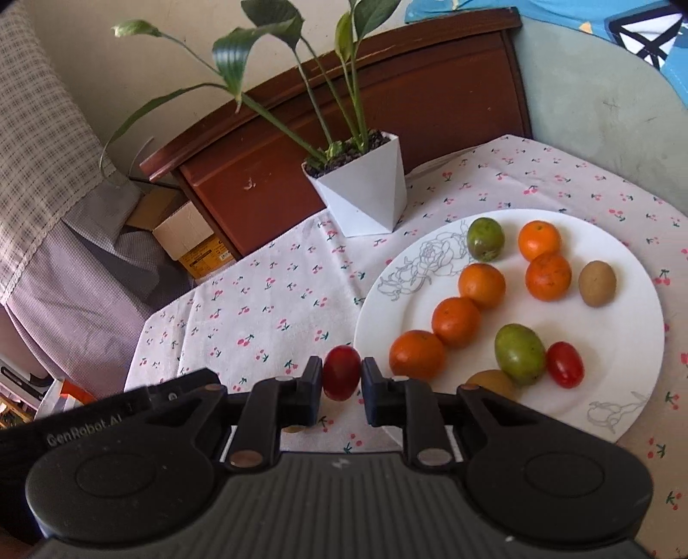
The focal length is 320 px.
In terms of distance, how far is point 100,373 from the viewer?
0.467 meters

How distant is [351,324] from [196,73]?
68.5 cm

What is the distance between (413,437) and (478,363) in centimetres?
12.4

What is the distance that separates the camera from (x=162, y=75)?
532mm

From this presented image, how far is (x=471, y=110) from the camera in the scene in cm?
33.3

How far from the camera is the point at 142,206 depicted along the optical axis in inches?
21.27

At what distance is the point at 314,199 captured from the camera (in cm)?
37.7

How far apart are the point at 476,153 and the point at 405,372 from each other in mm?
309

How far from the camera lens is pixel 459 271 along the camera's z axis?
0.226 metres

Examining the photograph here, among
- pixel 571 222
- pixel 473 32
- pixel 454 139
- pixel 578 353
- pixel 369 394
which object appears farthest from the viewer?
pixel 454 139

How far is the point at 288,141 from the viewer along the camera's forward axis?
1.065 ft

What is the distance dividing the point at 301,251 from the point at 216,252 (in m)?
0.257

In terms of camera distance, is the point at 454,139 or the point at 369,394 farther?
the point at 454,139

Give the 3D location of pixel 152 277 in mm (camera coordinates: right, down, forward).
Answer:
(-331, -20, 499)

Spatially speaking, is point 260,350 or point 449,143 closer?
point 260,350

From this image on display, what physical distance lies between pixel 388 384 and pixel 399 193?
0.238 metres

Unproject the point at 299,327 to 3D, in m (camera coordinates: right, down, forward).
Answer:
(-0.033, 0.031, 0.262)

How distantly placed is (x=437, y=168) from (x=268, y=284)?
0.808 ft

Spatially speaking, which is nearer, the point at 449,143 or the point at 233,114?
the point at 233,114

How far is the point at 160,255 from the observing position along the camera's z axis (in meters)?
0.504

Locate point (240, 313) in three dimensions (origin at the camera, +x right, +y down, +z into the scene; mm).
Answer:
(-101, 25, 317)

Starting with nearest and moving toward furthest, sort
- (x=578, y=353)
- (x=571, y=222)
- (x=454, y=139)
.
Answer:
(x=578, y=353) < (x=571, y=222) < (x=454, y=139)

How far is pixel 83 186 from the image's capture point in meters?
0.398
